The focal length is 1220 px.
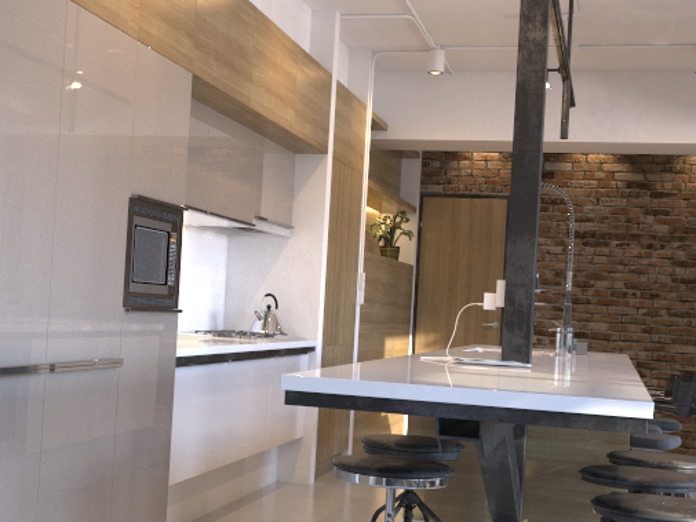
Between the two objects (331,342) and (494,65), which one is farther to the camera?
(494,65)

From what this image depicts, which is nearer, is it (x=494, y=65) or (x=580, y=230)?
(x=494, y=65)

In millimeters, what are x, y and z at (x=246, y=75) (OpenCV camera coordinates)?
(-475, -865, 5681)

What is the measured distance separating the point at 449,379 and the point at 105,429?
1606 millimetres

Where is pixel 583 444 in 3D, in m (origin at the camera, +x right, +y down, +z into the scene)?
(0.85, 0.67, 4.54)

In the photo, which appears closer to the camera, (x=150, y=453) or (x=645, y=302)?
(x=150, y=453)

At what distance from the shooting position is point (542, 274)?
10.8m

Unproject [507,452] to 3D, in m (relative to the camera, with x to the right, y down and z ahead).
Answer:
(0.47, 0.57, 3.67)

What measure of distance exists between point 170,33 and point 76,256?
117 centimetres

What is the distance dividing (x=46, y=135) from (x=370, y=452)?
1502 mm

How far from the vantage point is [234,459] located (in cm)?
596

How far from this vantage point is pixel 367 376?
2976mm

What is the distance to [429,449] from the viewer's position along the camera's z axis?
404cm

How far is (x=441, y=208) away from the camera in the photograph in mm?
10944

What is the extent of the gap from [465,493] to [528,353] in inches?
24.4

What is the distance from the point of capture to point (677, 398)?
6941 millimetres

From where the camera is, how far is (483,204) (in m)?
10.9

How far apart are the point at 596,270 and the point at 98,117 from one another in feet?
23.8

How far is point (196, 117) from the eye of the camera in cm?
562

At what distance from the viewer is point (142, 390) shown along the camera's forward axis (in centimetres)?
456

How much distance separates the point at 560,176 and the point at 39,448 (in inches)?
303

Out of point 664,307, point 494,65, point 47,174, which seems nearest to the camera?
point 47,174

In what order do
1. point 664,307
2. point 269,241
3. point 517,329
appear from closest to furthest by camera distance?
point 517,329 → point 269,241 → point 664,307
